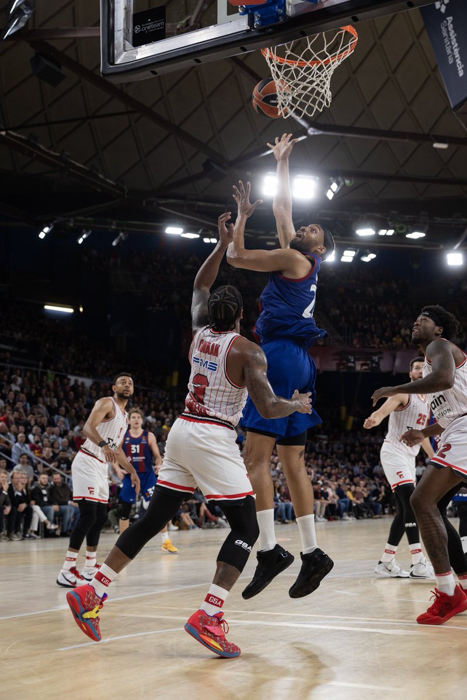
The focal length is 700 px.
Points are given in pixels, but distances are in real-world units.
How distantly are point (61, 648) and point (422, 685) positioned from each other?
2.30m

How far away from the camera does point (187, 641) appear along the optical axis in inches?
185

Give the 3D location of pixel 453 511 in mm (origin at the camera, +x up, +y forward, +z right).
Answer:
(-5966, 25797, 8145)

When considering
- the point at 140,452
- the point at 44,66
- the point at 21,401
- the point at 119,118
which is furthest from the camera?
the point at 119,118

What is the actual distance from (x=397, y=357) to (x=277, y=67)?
26.4 meters

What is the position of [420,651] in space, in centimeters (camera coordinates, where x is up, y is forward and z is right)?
(-183, 423, 113)

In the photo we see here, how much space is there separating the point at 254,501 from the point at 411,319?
33.2 meters

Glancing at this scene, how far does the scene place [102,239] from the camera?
35.6 metres

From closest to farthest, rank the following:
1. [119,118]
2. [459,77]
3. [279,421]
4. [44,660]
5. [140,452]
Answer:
[44,660] → [279,421] → [459,77] → [140,452] → [119,118]

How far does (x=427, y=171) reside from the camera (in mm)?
27328

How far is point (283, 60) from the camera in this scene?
8008mm

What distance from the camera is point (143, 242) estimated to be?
36.2 metres

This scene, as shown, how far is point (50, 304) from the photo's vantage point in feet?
108

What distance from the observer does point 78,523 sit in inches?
323

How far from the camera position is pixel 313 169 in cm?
2427

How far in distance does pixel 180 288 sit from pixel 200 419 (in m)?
29.6

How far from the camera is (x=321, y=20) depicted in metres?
4.80

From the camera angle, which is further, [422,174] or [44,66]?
[422,174]

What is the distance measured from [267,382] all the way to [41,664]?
6.98 ft

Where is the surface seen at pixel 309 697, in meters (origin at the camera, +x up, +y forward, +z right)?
(-1.66, 3.32, 0.36)

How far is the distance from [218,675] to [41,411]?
56.2ft

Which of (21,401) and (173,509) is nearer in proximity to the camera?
(173,509)

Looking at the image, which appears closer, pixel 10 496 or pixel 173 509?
pixel 173 509
